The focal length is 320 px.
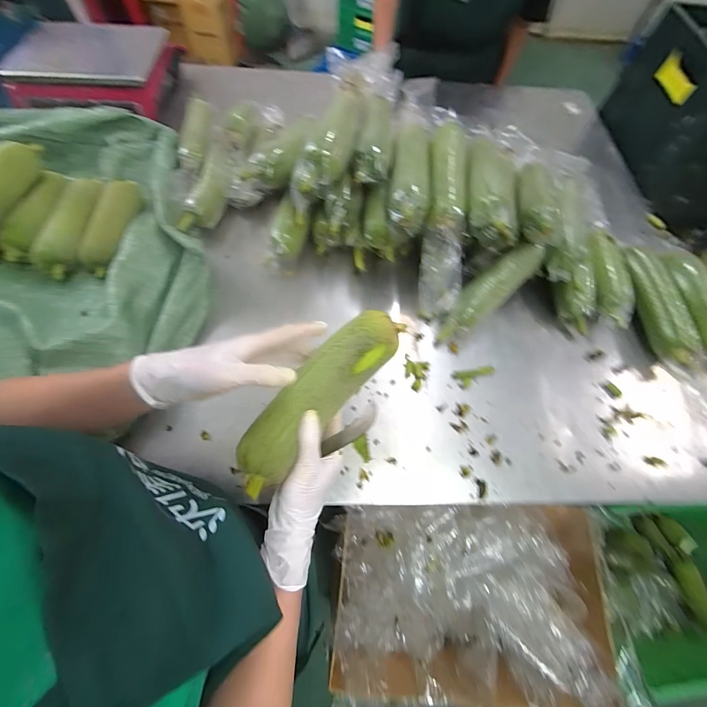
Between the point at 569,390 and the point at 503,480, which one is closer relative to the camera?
the point at 503,480

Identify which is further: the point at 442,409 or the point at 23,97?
the point at 23,97

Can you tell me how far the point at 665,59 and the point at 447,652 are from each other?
1.368 meters

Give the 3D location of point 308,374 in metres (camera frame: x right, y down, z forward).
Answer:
(-0.045, 0.020, 0.322)

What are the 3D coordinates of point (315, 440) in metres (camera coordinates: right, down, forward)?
(-0.035, 0.080, 0.298)

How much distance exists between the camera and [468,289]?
0.543m

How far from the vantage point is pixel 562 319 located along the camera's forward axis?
23.70 inches

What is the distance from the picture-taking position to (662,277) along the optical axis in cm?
58.9

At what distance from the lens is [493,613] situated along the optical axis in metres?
0.581

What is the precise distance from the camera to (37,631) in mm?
159

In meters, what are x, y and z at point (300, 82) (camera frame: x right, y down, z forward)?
(-0.154, -0.791, 0.945)

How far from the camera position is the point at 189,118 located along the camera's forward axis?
675 millimetres

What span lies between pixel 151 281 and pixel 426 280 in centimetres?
45.6

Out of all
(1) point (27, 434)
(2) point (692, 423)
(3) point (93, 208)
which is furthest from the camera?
(3) point (93, 208)

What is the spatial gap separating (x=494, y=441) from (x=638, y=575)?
98.0 centimetres

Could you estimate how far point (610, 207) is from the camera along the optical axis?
2.554 feet

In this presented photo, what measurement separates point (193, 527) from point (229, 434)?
0.196 metres

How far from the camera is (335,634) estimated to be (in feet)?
1.834

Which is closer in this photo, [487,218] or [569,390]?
[487,218]

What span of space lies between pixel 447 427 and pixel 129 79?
942mm

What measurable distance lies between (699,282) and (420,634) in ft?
2.818

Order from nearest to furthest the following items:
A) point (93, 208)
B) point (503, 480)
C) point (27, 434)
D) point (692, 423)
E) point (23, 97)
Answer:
point (27, 434), point (503, 480), point (692, 423), point (93, 208), point (23, 97)

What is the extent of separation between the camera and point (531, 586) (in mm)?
582
